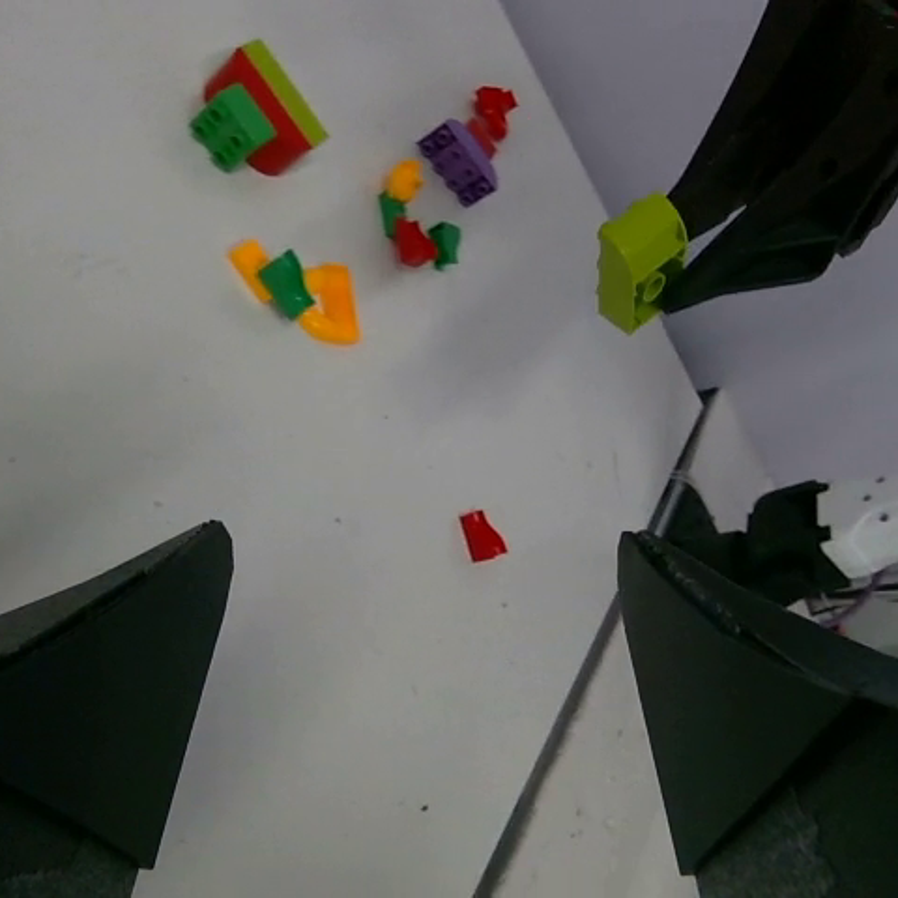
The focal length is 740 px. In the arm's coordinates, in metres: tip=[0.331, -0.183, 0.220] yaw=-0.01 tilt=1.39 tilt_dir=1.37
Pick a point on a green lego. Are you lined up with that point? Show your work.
Green lego: pixel (642, 244)
Where the gripper would land if lowered vertically: (58, 651)
Gap right in the image ≈ 0.108 m
Gap up in the image ≈ 0.142 m
Image right, in the arm's axes = (cos(yaw), sin(yaw)) = (cos(-0.01), sin(-0.01)) = (1.000, -0.010)
Image up, in the arm's axes = (-sin(yaw), cos(yaw)) = (0.010, 1.000)
Move = gap right × image right + gap up × image up = 0.108 × (1.000, -0.010) + 0.142 × (0.010, 1.000) = (0.109, 0.141) m
Goal = tip + move = (0.331, -0.183) + (0.109, 0.141) = (0.440, -0.042) m
Length of the move = √(0.109² + 0.141²) = 0.178 m
Lined up (within 0.02 m)? 0.178 ≥ 0.02, so no
